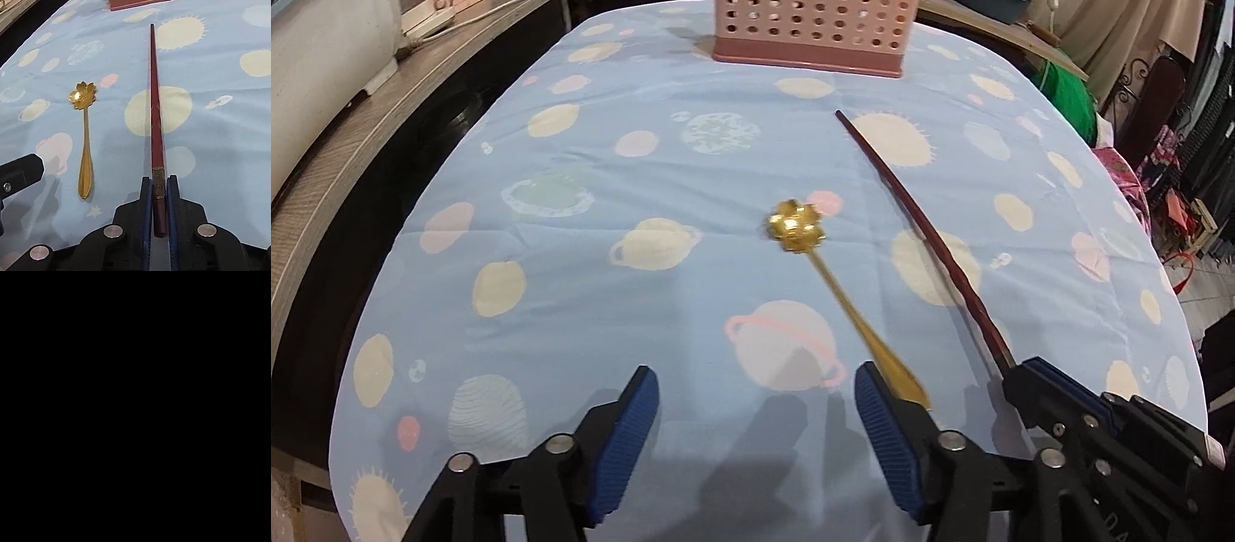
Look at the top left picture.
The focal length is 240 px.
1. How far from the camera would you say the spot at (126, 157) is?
approx. 16.4 centimeters
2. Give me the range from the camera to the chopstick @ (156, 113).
approx. 16.3 centimeters
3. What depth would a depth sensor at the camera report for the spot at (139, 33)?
approx. 26.5 centimeters
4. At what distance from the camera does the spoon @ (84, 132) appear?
approx. 19.6 centimeters
